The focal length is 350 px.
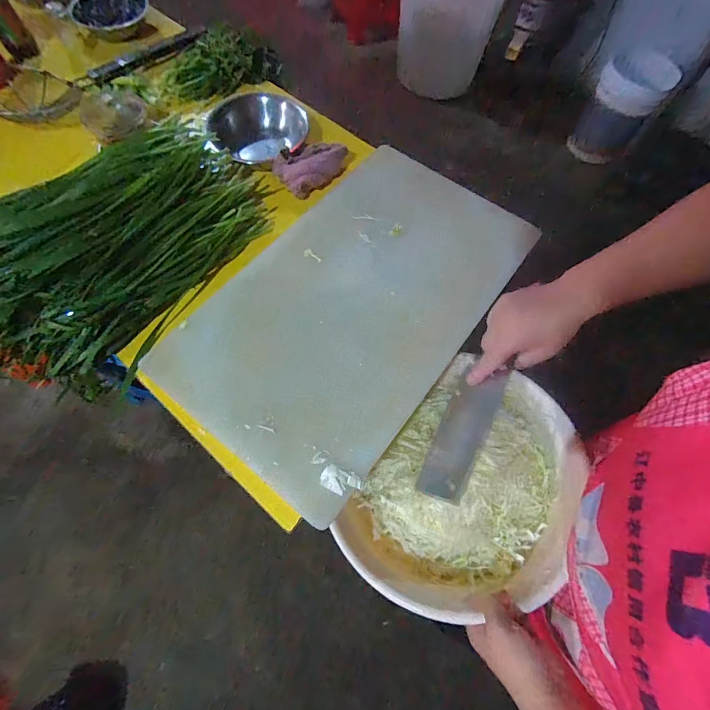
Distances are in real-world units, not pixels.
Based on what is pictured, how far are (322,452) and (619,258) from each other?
403 millimetres

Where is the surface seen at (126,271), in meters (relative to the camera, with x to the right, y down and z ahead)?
(-0.338, -0.123, 0.509)

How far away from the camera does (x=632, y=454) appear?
0.271 metres

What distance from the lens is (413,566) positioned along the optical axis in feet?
1.641

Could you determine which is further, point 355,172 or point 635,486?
point 355,172

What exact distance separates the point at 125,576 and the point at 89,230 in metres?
1.179

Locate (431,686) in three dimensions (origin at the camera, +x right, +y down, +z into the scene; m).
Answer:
(0.210, 0.914, 0.950)

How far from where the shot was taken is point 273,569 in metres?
1.110

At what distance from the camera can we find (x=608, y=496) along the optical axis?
0.952 feet

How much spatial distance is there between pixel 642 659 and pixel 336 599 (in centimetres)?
107.9

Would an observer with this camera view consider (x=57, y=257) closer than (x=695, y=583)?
No

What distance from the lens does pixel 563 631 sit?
39.1 centimetres

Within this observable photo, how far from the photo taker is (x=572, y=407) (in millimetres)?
576

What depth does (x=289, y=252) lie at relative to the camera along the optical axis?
56.2cm

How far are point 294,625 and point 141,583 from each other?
53.8 cm

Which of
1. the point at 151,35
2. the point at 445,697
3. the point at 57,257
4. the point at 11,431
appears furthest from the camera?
the point at 11,431

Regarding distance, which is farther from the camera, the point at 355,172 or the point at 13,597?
the point at 13,597

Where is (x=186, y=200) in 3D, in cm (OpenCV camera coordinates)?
(-25.9, -23.9, 53.2)

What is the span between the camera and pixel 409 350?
0.518 metres

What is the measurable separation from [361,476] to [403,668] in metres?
0.926

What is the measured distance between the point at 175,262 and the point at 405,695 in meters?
1.218

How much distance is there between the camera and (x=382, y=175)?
1.996 feet

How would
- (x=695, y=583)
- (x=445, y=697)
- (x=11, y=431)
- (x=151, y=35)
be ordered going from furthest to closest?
(x=11, y=431) > (x=445, y=697) > (x=151, y=35) > (x=695, y=583)
